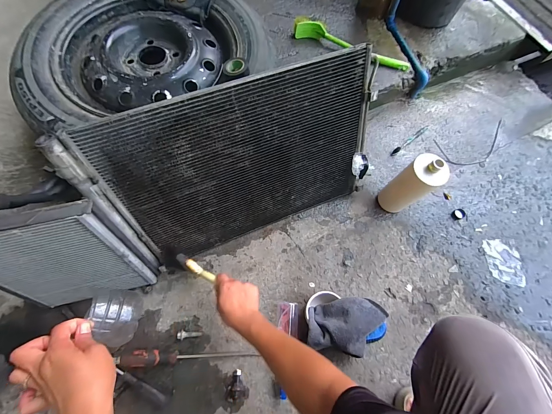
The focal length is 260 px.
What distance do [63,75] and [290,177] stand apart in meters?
0.525

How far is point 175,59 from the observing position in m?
0.603

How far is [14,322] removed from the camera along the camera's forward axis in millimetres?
595

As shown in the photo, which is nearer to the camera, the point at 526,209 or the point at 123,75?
the point at 123,75

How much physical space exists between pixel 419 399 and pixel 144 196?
560 mm

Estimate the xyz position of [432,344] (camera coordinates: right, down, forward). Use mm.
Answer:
(219, 192, 360)

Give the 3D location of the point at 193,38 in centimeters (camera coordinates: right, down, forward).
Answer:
(-18.8, -38.6, 59.0)

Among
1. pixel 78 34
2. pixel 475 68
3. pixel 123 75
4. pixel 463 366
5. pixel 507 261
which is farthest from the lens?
pixel 475 68

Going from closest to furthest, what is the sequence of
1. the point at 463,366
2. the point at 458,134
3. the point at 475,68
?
the point at 463,366
the point at 458,134
the point at 475,68

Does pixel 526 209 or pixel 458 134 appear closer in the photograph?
pixel 526 209

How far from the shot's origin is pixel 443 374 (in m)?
0.334

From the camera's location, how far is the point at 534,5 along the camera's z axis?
0.958 meters

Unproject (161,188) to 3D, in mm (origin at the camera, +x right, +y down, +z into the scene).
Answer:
(-226, -37, 509)

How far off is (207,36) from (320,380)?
72.0 centimetres

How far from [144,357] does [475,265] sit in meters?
0.848

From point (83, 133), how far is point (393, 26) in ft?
3.211

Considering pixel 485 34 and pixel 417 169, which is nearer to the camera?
pixel 417 169

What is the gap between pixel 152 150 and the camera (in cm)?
45.5

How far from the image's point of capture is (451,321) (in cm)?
35.8

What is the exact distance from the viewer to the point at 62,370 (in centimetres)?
27.6

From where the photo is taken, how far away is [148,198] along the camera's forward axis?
51.4 centimetres

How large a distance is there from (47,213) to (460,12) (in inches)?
53.05

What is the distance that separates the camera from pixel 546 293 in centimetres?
66.7
